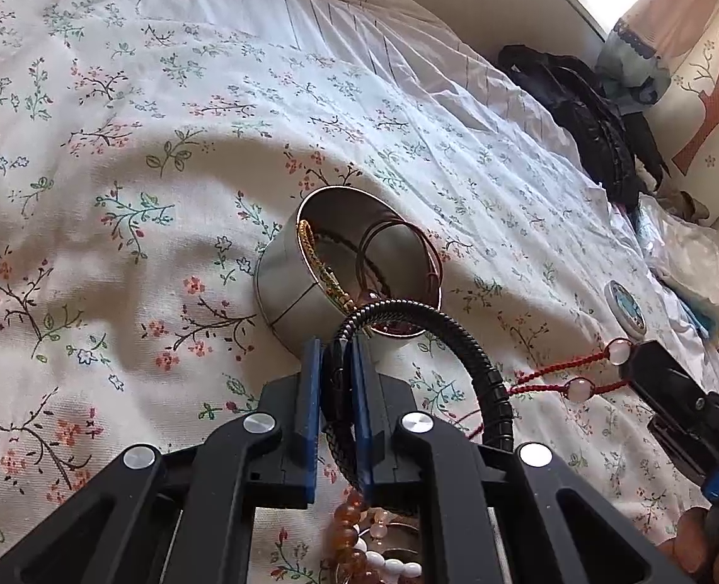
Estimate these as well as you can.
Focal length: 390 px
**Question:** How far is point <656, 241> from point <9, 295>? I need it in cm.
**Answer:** about 115.2cm

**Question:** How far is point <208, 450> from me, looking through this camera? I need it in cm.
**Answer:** about 7.1cm

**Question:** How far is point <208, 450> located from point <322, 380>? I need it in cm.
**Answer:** about 4.6cm

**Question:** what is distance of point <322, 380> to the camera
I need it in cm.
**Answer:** about 11.2cm

